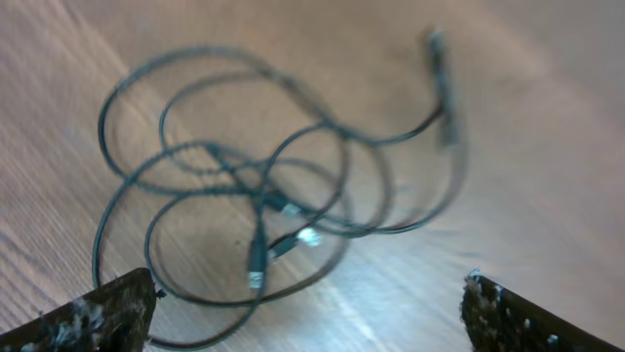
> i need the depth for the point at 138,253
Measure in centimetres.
~27.2 cm
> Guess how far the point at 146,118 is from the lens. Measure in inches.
~11.9 in
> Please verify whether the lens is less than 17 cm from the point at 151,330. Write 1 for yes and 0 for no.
0
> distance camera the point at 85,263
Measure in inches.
~10.4 in
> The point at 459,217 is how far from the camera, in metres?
~0.319 m
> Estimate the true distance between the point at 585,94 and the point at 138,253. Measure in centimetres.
~51.9 cm
